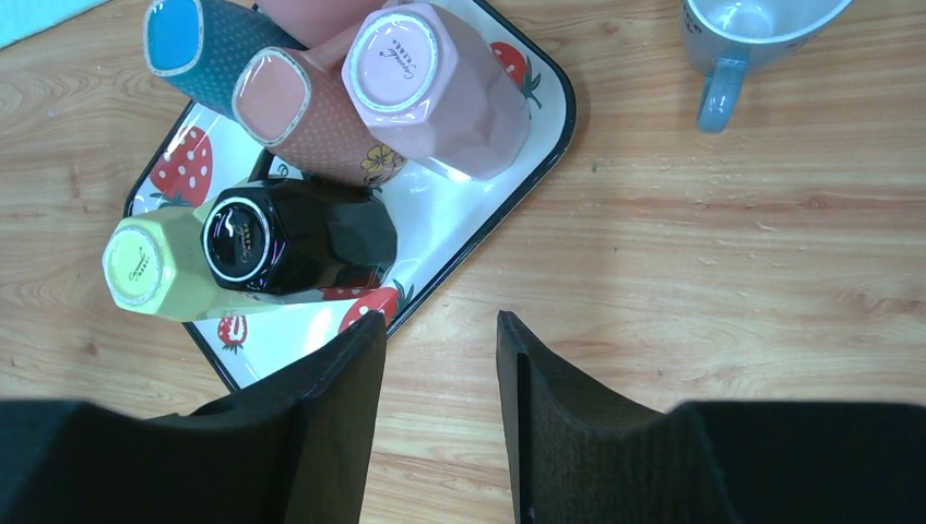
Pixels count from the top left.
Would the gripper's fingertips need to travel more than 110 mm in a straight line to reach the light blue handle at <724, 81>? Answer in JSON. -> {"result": true}
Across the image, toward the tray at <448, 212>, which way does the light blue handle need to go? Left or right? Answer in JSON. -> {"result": "left"}
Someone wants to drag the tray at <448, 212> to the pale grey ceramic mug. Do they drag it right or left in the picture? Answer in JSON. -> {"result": "right"}
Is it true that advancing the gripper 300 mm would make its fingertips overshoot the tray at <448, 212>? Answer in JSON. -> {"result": true}
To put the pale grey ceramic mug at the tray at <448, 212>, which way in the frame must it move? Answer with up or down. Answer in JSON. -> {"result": "down"}
